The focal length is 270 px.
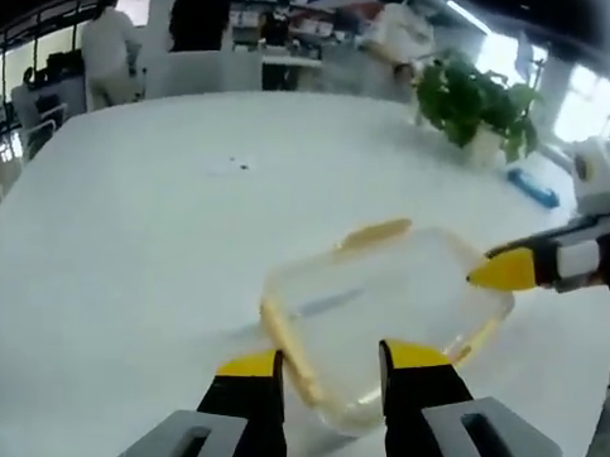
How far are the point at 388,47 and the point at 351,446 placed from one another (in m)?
1.549

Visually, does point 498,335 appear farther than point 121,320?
Yes

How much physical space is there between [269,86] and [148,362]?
128.84 inches

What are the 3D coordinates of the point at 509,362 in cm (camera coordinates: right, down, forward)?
(19.4, 13.4, 17.8)

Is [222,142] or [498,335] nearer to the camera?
[498,335]

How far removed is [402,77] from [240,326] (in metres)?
1.405

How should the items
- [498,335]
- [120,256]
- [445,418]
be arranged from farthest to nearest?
[120,256], [498,335], [445,418]

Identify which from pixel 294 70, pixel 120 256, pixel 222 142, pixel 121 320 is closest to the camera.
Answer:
pixel 121 320

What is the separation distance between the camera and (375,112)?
87.5cm

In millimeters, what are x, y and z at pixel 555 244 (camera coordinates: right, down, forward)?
(168, 12, 122)

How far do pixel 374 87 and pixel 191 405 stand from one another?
1.549 m

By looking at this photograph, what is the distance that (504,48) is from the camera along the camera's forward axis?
297.6 centimetres

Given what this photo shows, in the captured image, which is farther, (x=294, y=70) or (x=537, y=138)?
(x=294, y=70)

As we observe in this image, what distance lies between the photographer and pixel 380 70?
1222 mm

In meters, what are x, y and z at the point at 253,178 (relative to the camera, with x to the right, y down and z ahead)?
(-0.077, -0.073, 0.384)

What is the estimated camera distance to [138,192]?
32.5 centimetres

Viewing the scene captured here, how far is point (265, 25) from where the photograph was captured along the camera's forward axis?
9.097ft

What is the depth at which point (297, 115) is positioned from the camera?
686 mm

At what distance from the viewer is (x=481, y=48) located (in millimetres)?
3391

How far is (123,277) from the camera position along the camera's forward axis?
0.708 feet

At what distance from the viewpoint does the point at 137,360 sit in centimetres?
15.9

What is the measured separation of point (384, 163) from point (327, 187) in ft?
0.577

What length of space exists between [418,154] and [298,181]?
0.352m
